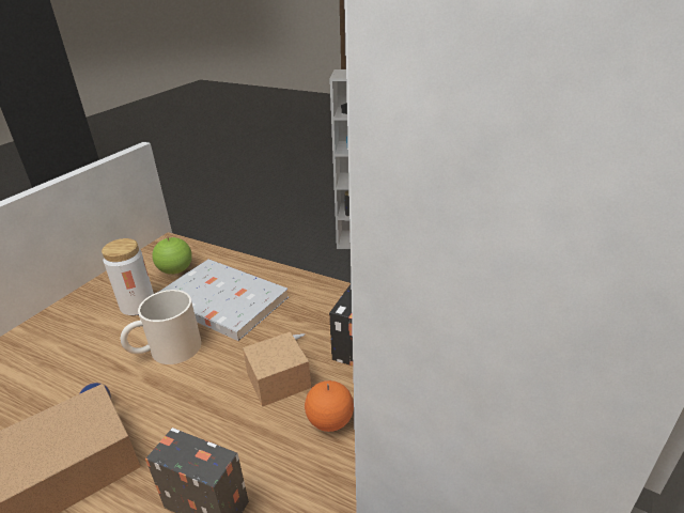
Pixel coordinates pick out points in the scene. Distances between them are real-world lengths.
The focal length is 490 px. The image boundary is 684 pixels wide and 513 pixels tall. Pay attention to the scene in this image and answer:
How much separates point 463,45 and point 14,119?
8.666 ft

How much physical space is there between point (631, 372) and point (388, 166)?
17.3cm

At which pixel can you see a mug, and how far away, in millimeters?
(168, 333), 759 millimeters

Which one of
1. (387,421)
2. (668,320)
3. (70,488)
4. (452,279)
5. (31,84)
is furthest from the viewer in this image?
(31,84)

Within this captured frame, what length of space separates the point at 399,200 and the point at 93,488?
1.828 feet

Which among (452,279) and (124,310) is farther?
(124,310)

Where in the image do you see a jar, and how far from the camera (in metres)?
(127, 274), 0.847 metres

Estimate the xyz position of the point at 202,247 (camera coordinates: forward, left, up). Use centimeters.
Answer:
(109.6, 30.9, 2.0)

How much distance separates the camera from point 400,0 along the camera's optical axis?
0.238 metres

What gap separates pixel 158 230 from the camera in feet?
3.714

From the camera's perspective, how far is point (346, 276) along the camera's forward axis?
8.381 feet

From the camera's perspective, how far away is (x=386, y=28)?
0.248 metres

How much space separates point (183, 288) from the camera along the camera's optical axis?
932 millimetres

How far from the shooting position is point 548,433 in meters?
0.316

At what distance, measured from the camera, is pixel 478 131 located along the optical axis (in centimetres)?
24.8

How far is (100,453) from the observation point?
0.588 metres

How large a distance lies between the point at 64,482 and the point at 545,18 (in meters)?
0.657

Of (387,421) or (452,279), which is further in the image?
(387,421)

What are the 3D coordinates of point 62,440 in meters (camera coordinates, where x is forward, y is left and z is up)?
(0.598, 0.338, -0.223)

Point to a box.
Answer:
[197, 476]
